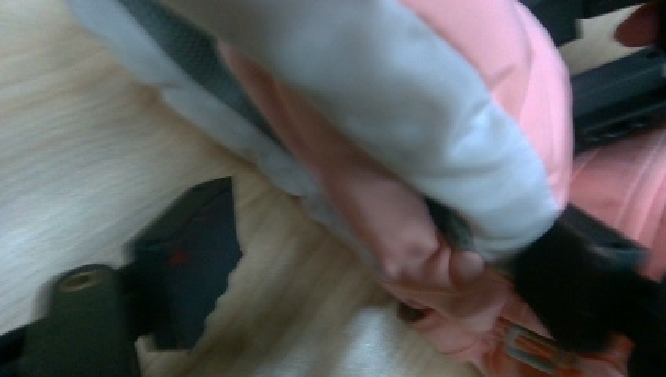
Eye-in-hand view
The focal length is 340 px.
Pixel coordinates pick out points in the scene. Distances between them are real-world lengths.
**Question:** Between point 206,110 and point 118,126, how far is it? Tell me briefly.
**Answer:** About 1.3in, straight-line.

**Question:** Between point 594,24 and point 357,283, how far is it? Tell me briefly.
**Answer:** About 8.5in, straight-line.

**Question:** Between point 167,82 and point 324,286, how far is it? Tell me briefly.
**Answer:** About 3.0in, straight-line.

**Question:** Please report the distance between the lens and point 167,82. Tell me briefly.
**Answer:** 3.2in.

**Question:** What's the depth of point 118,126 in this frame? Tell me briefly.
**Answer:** 4.2in or so.

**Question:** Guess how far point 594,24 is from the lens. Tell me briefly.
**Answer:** About 8.0in.

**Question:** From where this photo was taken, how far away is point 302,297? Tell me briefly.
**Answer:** Approximately 4.3in.

